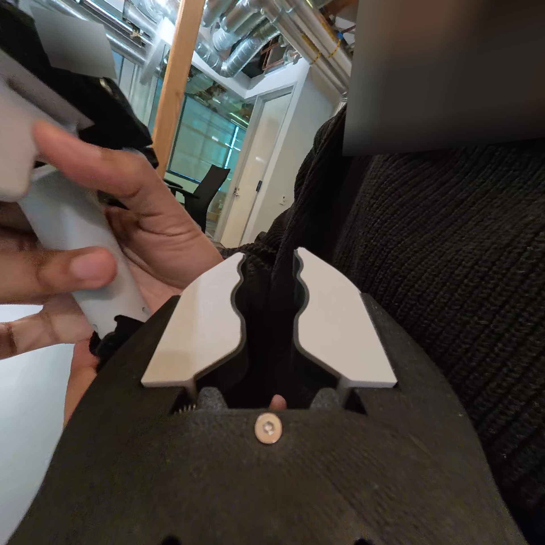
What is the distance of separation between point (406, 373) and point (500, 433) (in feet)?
0.313

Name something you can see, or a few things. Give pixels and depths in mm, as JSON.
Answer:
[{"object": "black office chair", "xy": [209, 191], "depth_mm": 1971}, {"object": "wooden post", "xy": [176, 88], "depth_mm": 2263}, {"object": "sweater", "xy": [262, 259], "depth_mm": 303}]

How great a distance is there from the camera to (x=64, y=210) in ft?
0.336

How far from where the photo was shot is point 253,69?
3.527 meters

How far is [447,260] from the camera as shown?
0.144m

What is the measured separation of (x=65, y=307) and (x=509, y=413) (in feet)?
0.735

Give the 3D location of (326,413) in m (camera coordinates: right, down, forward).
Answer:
(0.012, 0.032, 0.052)

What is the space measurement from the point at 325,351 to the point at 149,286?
4.61 inches

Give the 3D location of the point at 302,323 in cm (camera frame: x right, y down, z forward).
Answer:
(1.1, 1.8, 8.0)

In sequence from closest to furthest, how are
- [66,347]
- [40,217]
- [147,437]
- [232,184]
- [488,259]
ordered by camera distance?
1. [147,437]
2. [40,217]
3. [488,259]
4. [66,347]
5. [232,184]

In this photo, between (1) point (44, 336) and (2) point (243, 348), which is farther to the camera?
(1) point (44, 336)

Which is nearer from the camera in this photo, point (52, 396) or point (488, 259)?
point (488, 259)

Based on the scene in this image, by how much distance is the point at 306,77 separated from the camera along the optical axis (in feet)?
8.844

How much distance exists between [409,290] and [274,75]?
414.5cm

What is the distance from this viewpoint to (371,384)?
2.44 inches

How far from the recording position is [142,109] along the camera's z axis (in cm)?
479.5

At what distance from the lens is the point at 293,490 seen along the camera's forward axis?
0.136 ft

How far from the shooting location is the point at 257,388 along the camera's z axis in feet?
0.733
